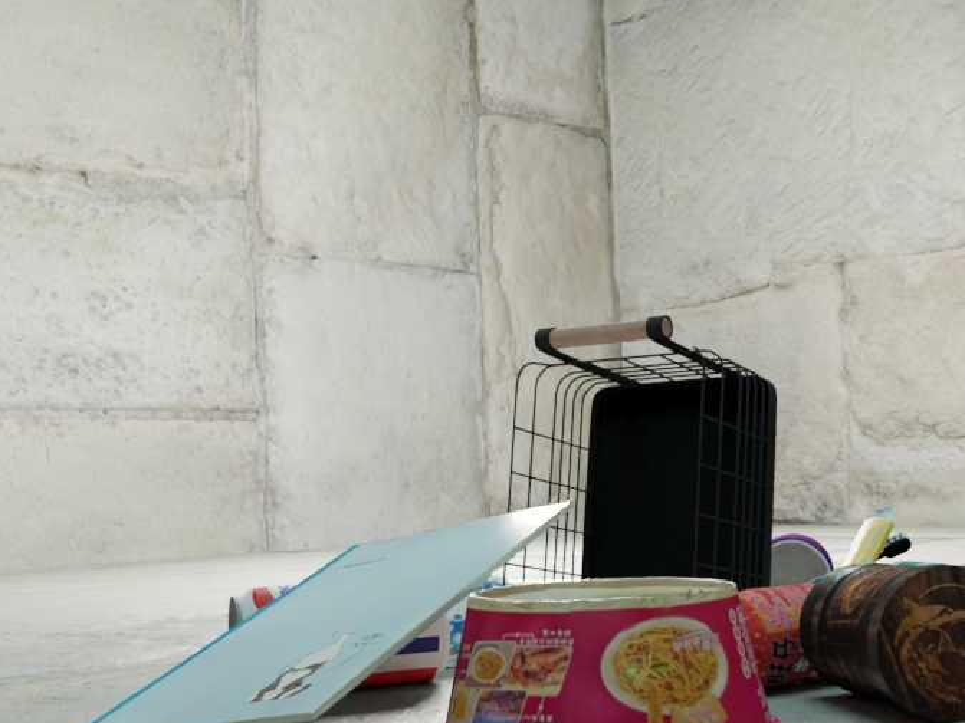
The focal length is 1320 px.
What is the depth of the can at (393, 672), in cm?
85.9
